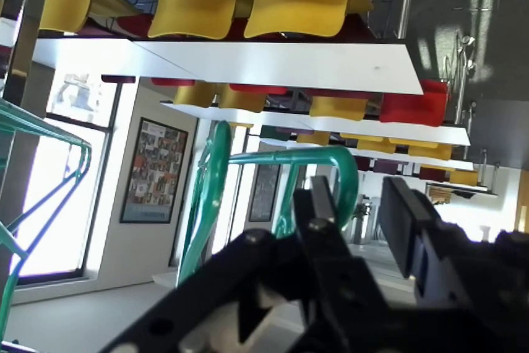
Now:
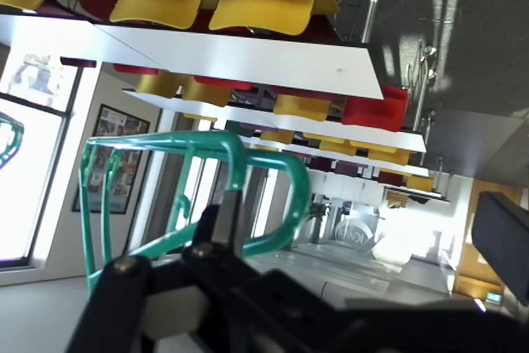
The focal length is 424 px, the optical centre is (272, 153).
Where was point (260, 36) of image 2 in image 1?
[293, 40]
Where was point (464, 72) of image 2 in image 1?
[506, 59]
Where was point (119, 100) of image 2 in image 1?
[157, 112]
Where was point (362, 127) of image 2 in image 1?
[401, 123]
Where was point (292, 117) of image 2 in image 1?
[328, 118]
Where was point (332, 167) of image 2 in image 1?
[371, 166]
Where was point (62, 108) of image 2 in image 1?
[104, 123]
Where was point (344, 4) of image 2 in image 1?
[377, 1]
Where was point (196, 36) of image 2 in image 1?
[230, 45]
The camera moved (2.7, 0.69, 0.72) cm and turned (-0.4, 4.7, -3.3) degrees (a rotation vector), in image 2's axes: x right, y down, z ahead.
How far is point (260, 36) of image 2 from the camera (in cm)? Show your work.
In image 1: (293, 40)
Lens distortion: small
With the camera's turn undone = (293, 40) rotated by (0.4, -4.7, 3.3) degrees = (265, 37)
Parallax in x = 265 - 260 = 5 px, too small to triangulate
Depth ≈ 198.2 cm
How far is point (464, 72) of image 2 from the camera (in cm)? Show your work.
In image 1: (506, 59)
Lens distortion: small
With the camera's turn undone = (506, 59) rotated by (0.4, -4.7, 3.3) degrees = (468, 72)
Parallax in x = 468 - 464 = 4 px, too small to triangulate
Depth ≈ 375.9 cm
